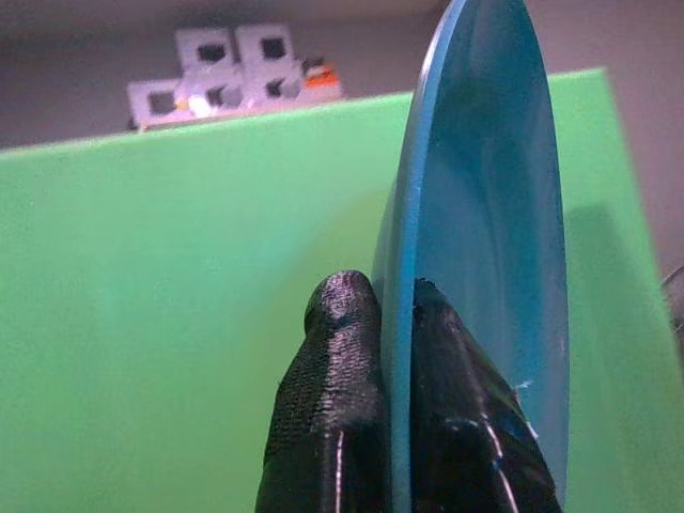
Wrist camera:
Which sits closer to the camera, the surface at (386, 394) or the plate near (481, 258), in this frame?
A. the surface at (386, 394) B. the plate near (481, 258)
A. the surface at (386, 394)

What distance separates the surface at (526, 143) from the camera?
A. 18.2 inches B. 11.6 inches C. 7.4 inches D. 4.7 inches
C. 7.4 inches

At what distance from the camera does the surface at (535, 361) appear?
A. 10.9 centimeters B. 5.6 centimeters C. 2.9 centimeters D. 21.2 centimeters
D. 21.2 centimeters

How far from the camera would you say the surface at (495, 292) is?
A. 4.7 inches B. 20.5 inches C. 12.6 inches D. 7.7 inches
D. 7.7 inches

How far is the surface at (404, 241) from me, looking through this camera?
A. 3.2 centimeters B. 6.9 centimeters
B. 6.9 centimeters

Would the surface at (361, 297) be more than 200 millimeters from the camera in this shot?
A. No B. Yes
A. No

